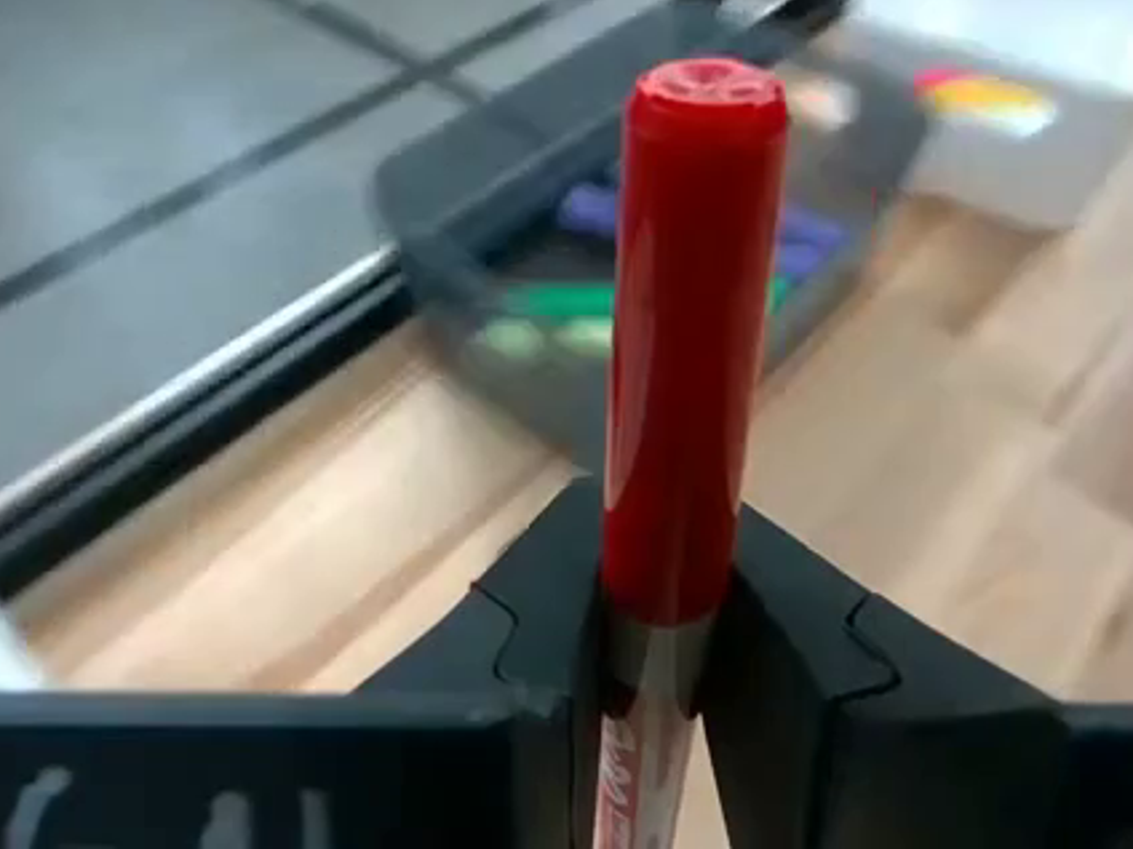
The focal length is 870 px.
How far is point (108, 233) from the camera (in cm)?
175.0
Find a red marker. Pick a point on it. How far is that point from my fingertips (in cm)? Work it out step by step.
Where the fingertips would meet: pixel (657, 526), depth ~ 11.0 cm
Red marker: pixel (706, 113), depth ~ 5.7 cm
Forward = object depth - fingertip depth = 5.7 - 11.0 = -5.3 cm
Right of the fingertips ~ -0.2 cm
Down from the fingertips ~ -3.6 cm
Distance = sqrt(forward**2 + right**2 + down**2) = sqrt((-5.3)**2 + (-0.2)**2 + (-3.6)**2) = 6.4 cm
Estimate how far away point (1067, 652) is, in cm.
27.7
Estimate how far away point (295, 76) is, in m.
2.172
